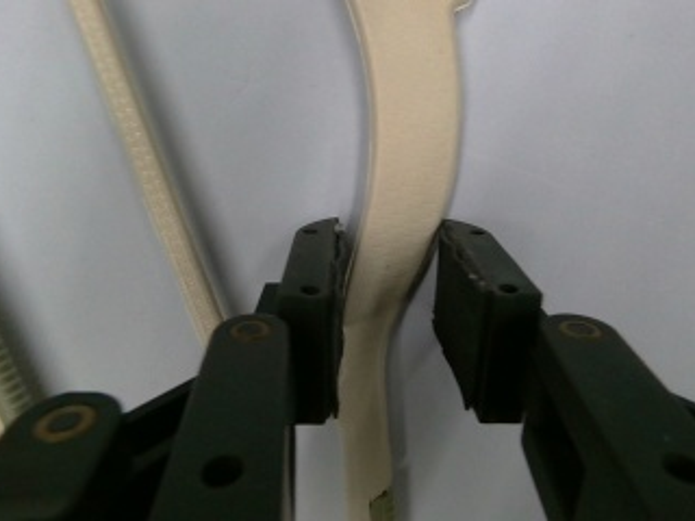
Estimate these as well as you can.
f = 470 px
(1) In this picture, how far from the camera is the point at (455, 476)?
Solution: Approx. 11.5 cm
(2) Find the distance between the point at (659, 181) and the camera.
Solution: Approx. 10.1 cm
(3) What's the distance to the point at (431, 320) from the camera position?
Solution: Approx. 9.9 cm
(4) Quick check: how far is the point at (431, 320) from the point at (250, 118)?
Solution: Approx. 5.8 cm
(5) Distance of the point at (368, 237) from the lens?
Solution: Approx. 9.3 cm
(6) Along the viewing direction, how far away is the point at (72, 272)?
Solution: Approx. 10.9 cm
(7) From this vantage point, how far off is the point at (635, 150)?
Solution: Approx. 10.0 cm
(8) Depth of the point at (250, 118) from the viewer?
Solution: Approx. 10.2 cm
